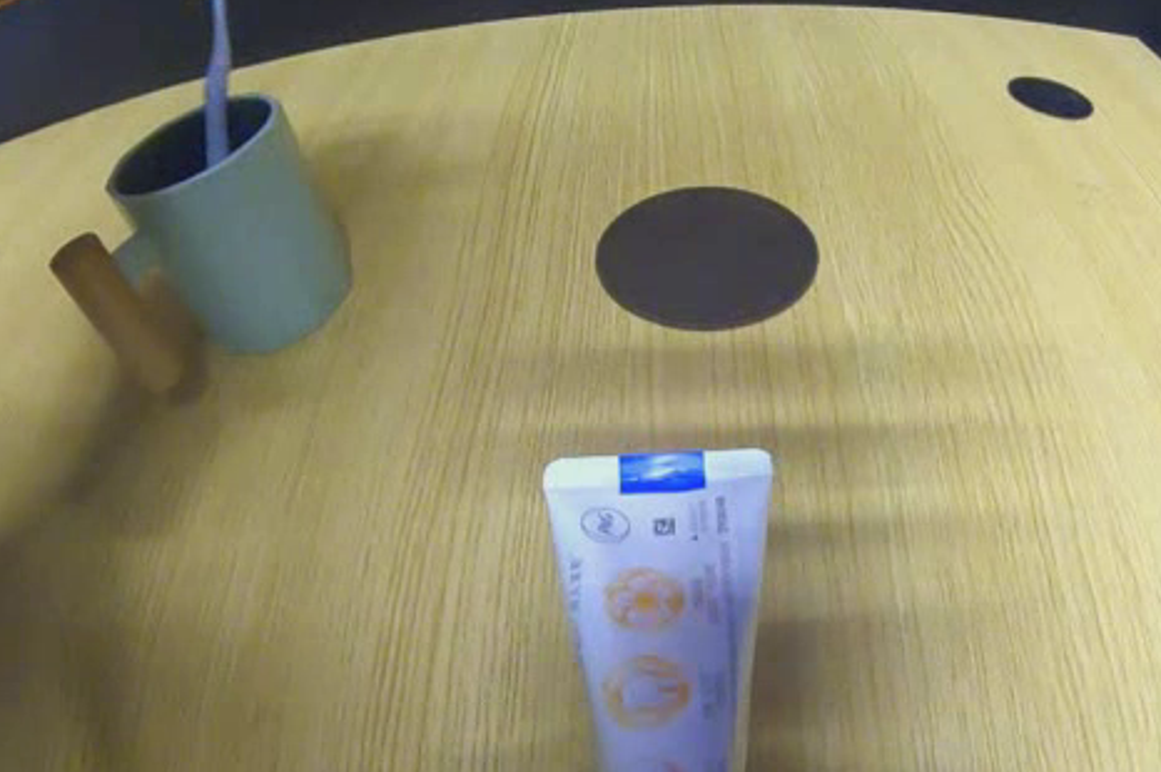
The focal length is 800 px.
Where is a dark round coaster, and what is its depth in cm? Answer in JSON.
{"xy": [706, 257], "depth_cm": 33.0}
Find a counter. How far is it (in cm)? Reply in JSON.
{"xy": [1107, 544], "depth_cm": 24.2}
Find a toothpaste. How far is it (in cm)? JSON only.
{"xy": [661, 618], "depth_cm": 11.2}
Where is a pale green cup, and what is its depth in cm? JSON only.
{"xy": [235, 225], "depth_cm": 26.5}
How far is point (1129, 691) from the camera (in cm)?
21.2
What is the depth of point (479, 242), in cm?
34.8
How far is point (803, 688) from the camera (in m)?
0.225
